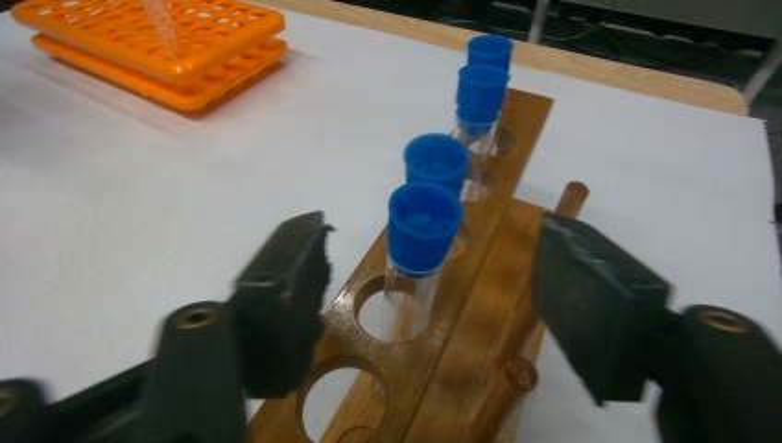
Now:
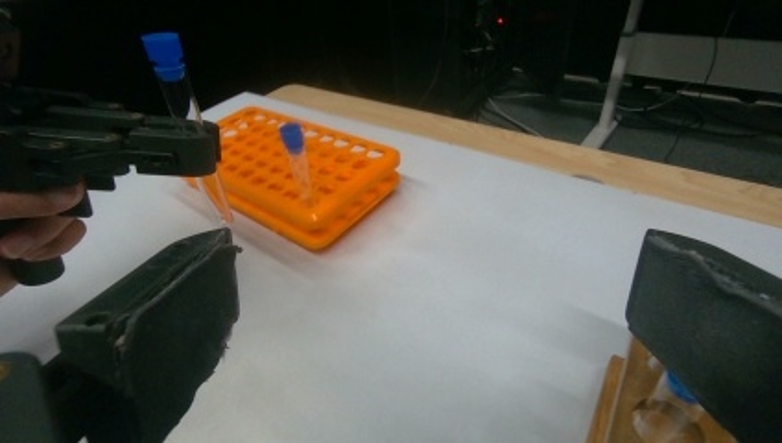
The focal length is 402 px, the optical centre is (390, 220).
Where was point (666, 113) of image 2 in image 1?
[587, 44]
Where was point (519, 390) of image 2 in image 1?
[381, 222]
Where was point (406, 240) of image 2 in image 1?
[289, 106]
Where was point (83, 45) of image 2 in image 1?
out of view
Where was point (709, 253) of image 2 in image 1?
on the gripper
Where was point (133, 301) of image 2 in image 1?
on the gripper
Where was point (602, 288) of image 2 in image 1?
hidden
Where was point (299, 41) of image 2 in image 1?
out of view
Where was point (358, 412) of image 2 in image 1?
[218, 249]
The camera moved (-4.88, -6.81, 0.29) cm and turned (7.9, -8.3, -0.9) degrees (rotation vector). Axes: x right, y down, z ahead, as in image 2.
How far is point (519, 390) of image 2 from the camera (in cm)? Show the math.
In image 1: (381, 222)
Lens distortion: small
Without the rotation = (381, 222) rotated by (-7.9, 8.3, 0.9) degrees = (439, 278)
Shift in y = 278 - 390 = -112 px
Pixels from centre = 278 - 220 = 58 px
Depth = (focal length * move down - pixels from centre * move ahead) / shift = (402 * (-6.81) - 58 * 0.29) / (-112) = (-2737.62 - 16.82) / (-112) = -2754.44 / (-112) = 24.6 cm
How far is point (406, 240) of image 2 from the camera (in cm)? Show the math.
In image 1: (289, 106)
Lens distortion: small
Without the rotation = (289, 106) rotated by (-7.9, 8.3, 0.9) degrees = (352, 165)
Shift in y = 165 - 240 = -75 px
Pixels from centre = 165 - 220 = -55 px
Depth = (focal length * move down - pixels from centre * move ahead) / shift = (402 * (-6.81) - (-55) * 0.29) / (-75) = (-2737.62 - (-15.95)) / (-75) = -2721.67 / (-75) = 36.3 cm
